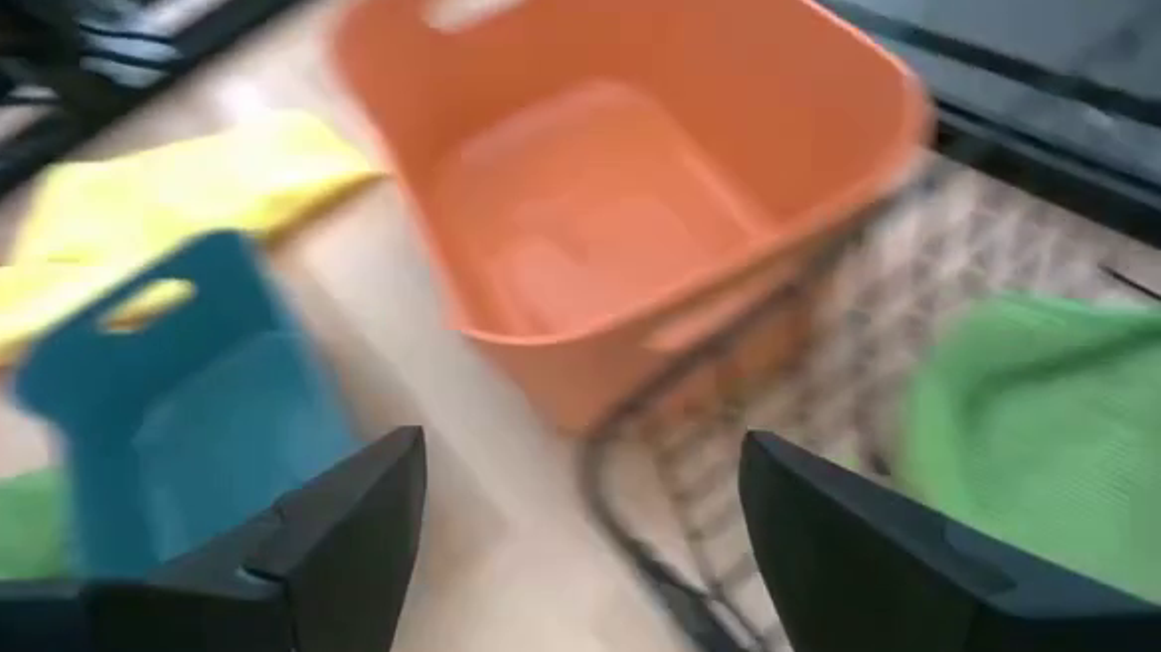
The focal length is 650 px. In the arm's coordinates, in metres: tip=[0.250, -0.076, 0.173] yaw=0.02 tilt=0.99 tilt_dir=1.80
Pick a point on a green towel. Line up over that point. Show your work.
Green towel: at (1030, 458)
Where the gripper would land: (700, 640)
Gap right in the picture ~ 0.125 m
Gap up in the picture ~ 0.048 m
Picture right, in the arm's axes = (cos(yaw), sin(yaw)) = (cos(0.02), sin(0.02)) = (1.000, 0.020)
Picture up, in the arm's axes = (-sin(yaw), cos(yaw)) = (-0.020, 1.000)
Move = gap right * picture right + gap up * picture up = 0.125 * (1.000, 0.020) + 0.048 * (-0.020, 1.000) = (0.124, 0.051) m
Target = tip + move = (0.250, -0.076) + (0.124, 0.051) = (0.374, -0.025) m
Distance to move = sqrt(0.124**2 + 0.051**2) = 0.134 m
Lined up to begin with (within 0.02 m)? 0.134 >= 0.02, so no
